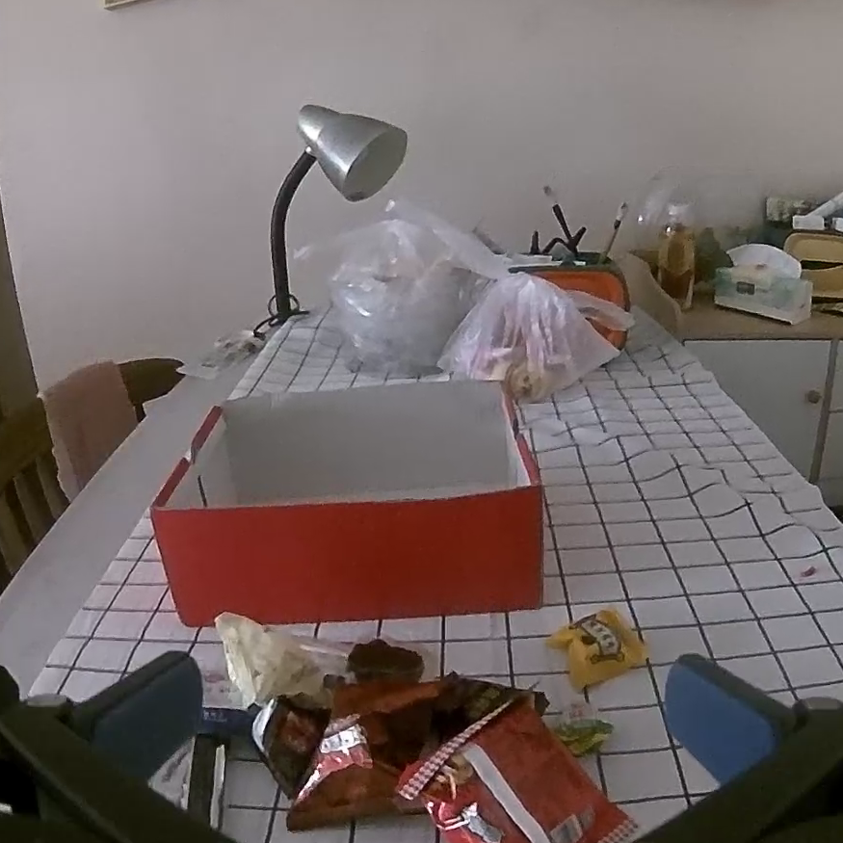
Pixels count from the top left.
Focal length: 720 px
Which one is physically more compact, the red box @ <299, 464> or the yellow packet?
the yellow packet
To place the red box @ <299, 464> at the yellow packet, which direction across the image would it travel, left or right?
right
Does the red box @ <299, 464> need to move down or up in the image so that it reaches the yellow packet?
down
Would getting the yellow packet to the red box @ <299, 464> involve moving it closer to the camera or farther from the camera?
farther
